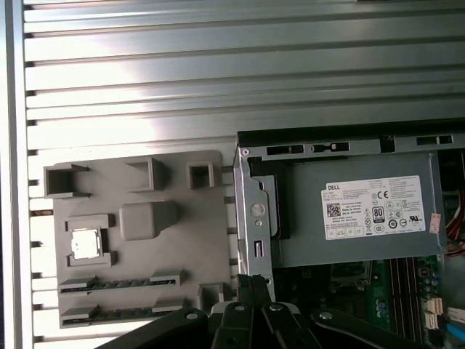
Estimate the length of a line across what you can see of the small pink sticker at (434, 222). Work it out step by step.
Real span ~ 1.5 cm
Opposite edges: (433, 233), (436, 214)
Span in the image = sqrt((436 - 433)**2 + (233 - 214)**2) = 19 px
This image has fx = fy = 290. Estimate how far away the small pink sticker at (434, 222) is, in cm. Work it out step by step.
Distance from the camera = focal length * real span / span in the image = 290 * 1.5 / 19 = 22.9 cm
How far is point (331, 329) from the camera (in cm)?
9.6
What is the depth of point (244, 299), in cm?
12.3
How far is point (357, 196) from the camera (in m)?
0.217
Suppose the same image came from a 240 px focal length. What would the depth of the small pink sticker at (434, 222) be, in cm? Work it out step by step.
Distance from the camera = focal length * real span / span in the image = 240 * 1.5 / 19 = 18.9 cm
